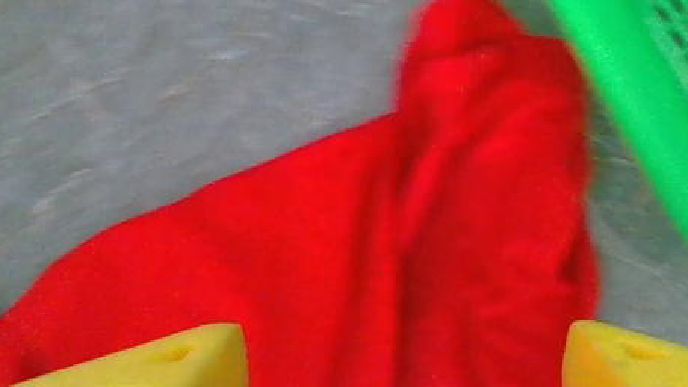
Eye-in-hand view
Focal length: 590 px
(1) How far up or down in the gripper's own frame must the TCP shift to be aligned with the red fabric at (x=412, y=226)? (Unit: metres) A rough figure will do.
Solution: Down: 0.07 m
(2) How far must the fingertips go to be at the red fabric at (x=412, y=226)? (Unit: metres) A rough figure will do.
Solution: About 0.15 m
